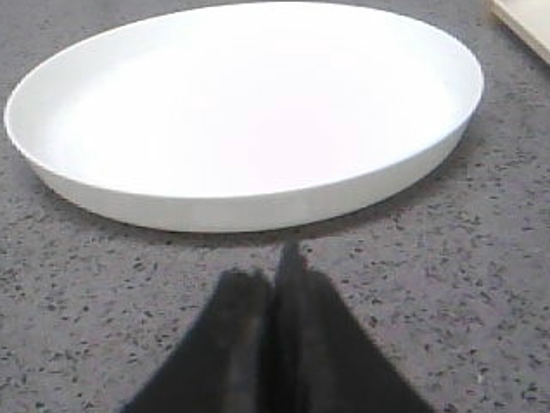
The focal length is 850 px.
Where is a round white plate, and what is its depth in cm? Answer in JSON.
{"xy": [241, 109], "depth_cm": 35.9}
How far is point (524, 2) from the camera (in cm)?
44.8
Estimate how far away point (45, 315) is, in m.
0.242
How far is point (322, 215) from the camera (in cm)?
27.1
